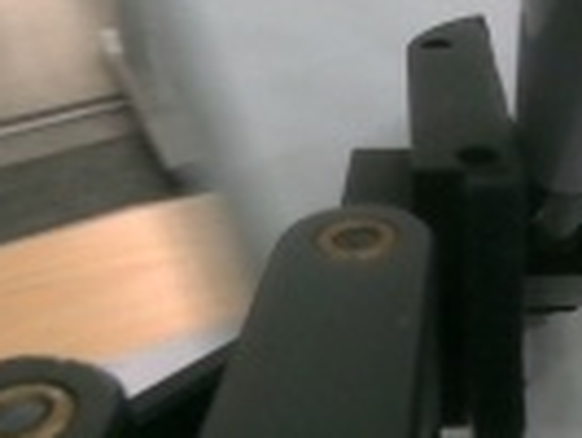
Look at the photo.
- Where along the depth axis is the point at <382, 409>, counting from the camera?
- About 0.062 m
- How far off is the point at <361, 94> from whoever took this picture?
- About 0.123 m
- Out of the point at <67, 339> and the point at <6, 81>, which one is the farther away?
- The point at <6, 81>
